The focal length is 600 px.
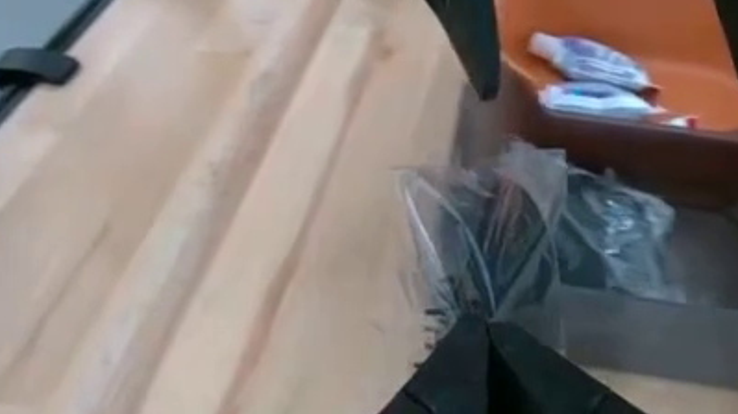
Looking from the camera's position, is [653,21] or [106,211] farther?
[653,21]

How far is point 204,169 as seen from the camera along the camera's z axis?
1.301 feet

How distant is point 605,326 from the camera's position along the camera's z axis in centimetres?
25.5

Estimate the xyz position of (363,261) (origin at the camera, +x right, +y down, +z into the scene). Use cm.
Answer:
(-0.2, 3.2, 34.6)

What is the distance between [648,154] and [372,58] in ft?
0.711

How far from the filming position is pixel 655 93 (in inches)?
16.13

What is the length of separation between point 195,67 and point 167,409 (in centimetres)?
26.2

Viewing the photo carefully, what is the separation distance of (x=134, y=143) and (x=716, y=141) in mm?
362

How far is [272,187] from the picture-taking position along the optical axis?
38.4cm

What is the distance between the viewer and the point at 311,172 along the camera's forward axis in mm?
391

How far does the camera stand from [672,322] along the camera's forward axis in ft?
0.791

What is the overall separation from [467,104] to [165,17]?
30.1 centimetres

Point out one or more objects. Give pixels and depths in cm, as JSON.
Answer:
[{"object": "orange bin", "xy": [670, 13], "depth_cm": 41.3}]

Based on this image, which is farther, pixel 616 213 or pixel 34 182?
pixel 34 182

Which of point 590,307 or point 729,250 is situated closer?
point 590,307

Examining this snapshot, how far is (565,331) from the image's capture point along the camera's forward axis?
0.269 m

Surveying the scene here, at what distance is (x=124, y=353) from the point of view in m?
0.317

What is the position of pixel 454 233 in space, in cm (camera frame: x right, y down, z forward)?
(1.9, 0.6, 13.4)
